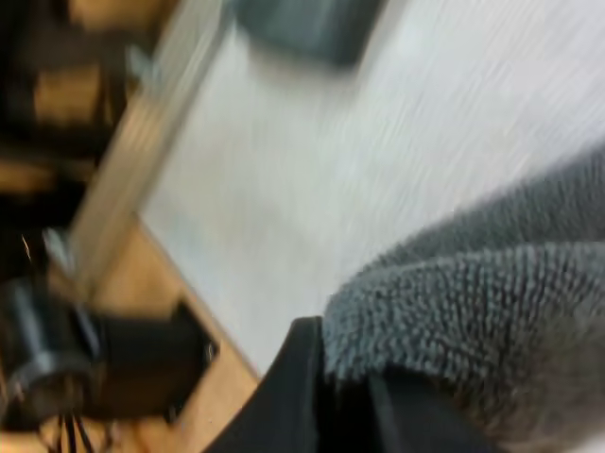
Let me know the depth of the spot at pixel <104, 432>. The depth is 20.9 in.
Depth reading at the spot at pixel <175, 41>? Looks like 23.3 in.
Pick the nearer of the spot at pixel <189, 310> and the spot at pixel <482, 113>. The nearer one is the spot at pixel <482, 113>.
